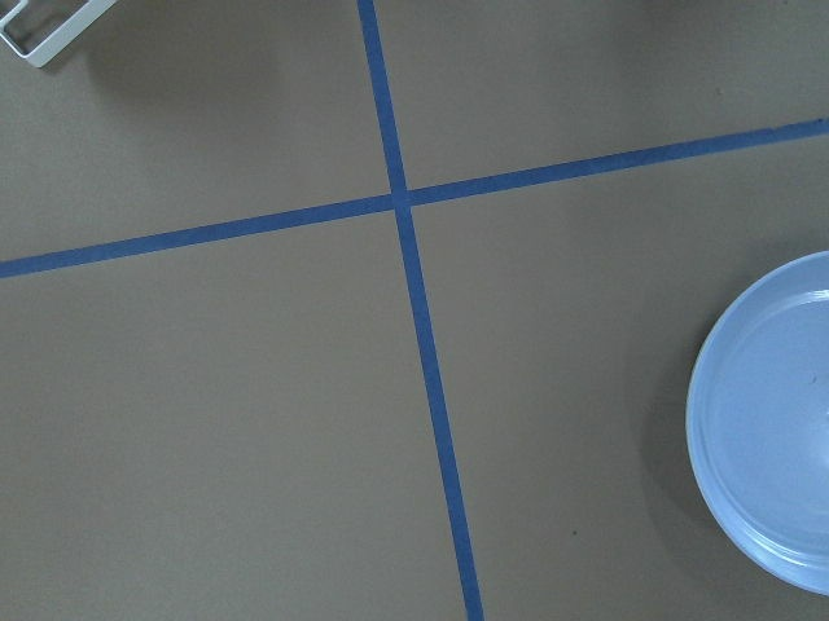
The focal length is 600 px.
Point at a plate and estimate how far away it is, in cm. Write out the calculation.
Position in the image: (777, 428)
Edge pixels: (757, 281), (757, 563)
Apparent span = 563 − 281 = 282 px
Actual span ≈ 16.4 cm
Depth = focal length × actual span / apparent span = 600 × 16.4 / 282 = 34.9 cm
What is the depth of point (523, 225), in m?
0.36
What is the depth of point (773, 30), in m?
0.37
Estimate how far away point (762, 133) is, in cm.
36.6
